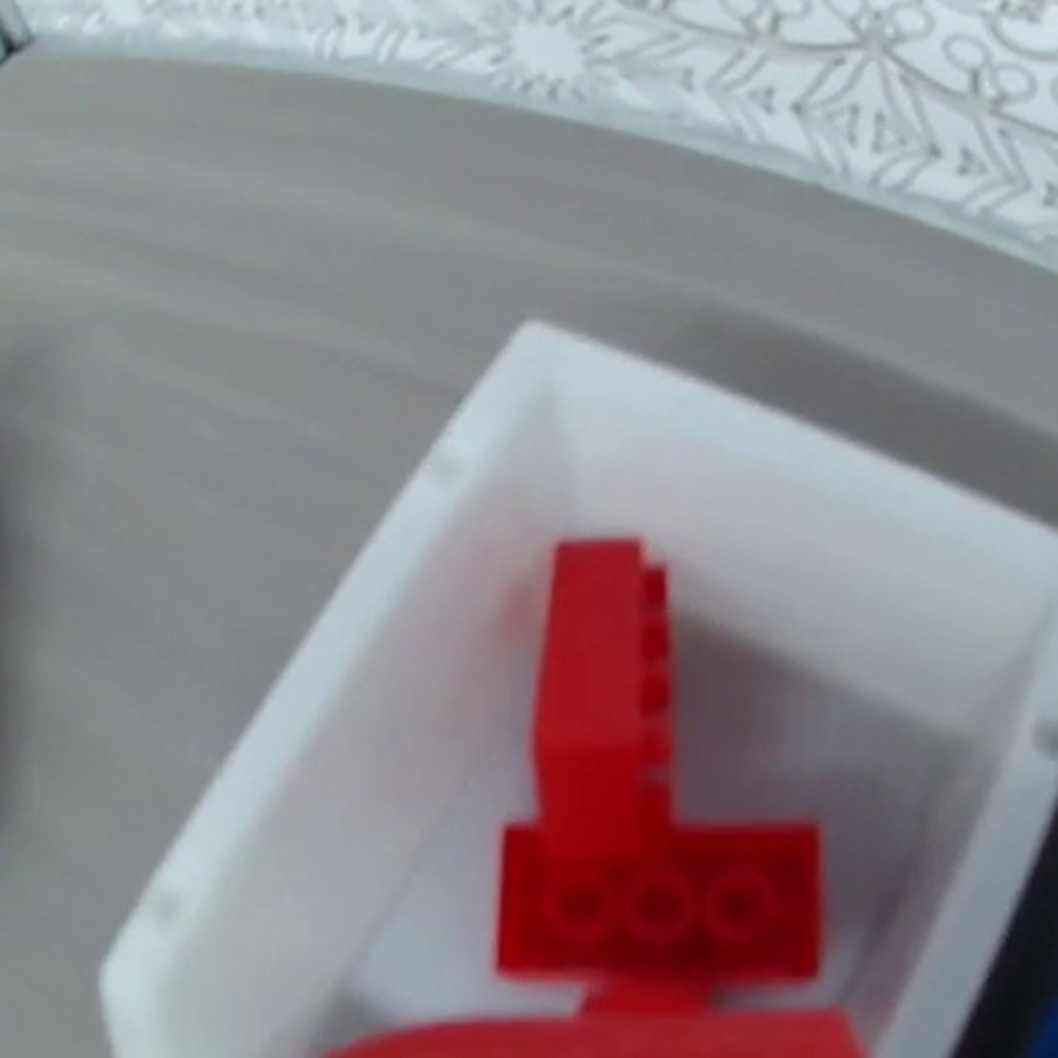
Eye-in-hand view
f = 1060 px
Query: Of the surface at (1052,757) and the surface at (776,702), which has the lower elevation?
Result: the surface at (776,702)
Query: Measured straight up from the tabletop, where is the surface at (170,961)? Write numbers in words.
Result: eight centimetres
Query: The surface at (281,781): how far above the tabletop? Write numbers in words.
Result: eight centimetres
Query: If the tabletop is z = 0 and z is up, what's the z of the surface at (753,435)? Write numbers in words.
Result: eight centimetres
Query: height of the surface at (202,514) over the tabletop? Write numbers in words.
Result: zero centimetres
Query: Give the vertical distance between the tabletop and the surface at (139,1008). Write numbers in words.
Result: seven centimetres
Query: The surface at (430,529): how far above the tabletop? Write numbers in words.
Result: eight centimetres
